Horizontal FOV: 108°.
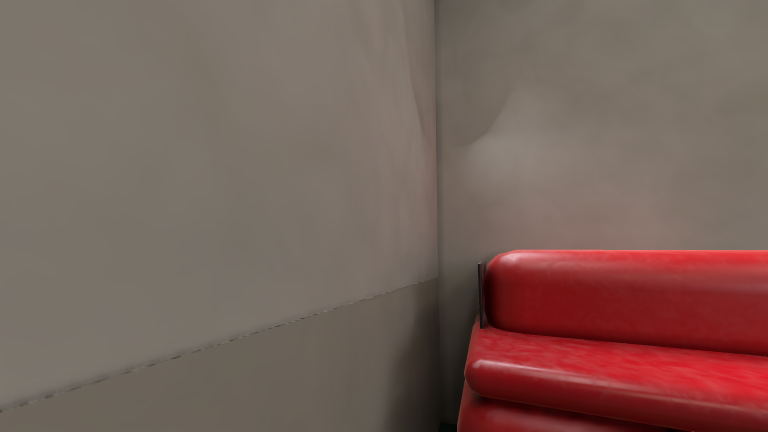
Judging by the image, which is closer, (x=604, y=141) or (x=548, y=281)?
(x=548, y=281)

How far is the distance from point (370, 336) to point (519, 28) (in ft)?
7.54

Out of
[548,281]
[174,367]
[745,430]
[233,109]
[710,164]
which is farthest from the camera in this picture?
[710,164]

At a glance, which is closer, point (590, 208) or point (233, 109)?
point (233, 109)

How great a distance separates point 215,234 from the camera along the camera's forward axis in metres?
0.34

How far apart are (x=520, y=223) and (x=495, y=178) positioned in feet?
1.11

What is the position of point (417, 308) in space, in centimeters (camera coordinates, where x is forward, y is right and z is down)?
(129.2, 15.5, 42.7)

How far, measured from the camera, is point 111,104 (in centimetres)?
24.9

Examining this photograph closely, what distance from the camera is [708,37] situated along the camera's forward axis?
5.290ft

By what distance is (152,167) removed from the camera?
278 mm

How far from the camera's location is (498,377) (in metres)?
0.61

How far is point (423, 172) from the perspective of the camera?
5.162ft

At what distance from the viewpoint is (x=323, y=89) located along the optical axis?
1.937 feet

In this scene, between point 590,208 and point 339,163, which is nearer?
point 339,163

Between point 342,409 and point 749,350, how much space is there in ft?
3.38

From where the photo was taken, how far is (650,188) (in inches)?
62.80

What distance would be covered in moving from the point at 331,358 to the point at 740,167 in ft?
7.41

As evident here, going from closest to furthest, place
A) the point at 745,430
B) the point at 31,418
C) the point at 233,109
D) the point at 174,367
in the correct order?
the point at 31,418 < the point at 174,367 < the point at 233,109 < the point at 745,430

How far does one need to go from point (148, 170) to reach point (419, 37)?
1.72 meters

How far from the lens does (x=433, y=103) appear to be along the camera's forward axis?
2.02m

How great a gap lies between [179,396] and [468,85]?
226.2 cm

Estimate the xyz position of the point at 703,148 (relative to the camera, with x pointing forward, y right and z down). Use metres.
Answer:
(1.543, 1.764, -0.373)

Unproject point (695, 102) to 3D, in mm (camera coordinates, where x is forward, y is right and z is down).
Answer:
(1586, 1768, -644)
